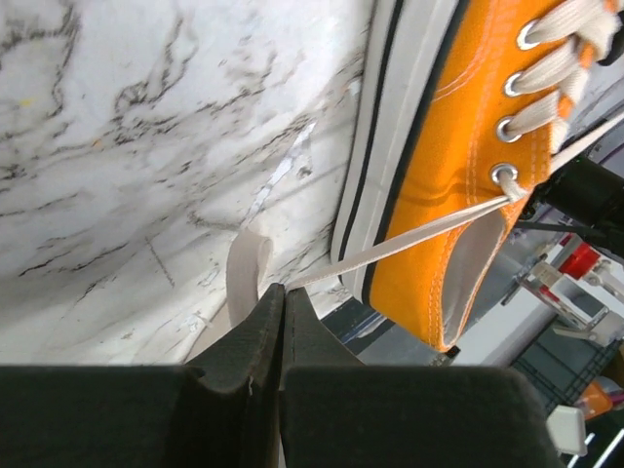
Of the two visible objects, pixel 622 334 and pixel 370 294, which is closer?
pixel 370 294

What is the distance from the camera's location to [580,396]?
89.73 inches

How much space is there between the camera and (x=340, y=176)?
0.194m

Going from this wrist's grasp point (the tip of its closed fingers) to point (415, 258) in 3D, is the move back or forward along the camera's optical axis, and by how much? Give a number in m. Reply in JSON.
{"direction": "forward", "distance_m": 0.039}

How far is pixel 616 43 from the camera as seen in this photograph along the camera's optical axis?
0.312m

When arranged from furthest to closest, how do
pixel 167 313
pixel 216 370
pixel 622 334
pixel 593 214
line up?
pixel 622 334 → pixel 593 214 → pixel 167 313 → pixel 216 370

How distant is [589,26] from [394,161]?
0.077 metres

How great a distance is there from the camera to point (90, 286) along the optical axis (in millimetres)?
135

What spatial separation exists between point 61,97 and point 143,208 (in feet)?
0.139

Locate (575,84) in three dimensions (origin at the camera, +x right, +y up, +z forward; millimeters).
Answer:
(94, 54, 152)

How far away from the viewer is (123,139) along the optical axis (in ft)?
0.363

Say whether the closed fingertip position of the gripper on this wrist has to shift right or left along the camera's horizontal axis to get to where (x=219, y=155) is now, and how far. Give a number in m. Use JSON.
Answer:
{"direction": "left", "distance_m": 0.021}

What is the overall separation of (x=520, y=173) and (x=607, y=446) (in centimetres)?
303.0

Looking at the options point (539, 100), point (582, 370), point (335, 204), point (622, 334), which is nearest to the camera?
point (539, 100)

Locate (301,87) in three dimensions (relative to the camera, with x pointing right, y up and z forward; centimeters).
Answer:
(-0.4, 4.9, 14.2)

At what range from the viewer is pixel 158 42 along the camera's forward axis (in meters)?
0.101

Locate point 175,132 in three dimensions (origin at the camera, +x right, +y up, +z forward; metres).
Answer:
(-0.039, 0.029, 0.120)

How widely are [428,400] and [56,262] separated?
0.121m

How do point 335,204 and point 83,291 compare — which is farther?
point 335,204

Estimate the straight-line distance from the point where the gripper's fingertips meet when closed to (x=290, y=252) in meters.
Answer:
0.059

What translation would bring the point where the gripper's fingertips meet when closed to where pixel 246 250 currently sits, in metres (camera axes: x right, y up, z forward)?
(-0.018, 0.014, 0.025)

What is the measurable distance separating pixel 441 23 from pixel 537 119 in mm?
52

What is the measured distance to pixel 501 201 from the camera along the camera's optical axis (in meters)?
0.170

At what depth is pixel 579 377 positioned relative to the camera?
2.332 m

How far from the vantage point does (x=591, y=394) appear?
229.6cm

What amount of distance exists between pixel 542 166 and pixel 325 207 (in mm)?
92

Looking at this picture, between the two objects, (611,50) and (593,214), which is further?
(593,214)
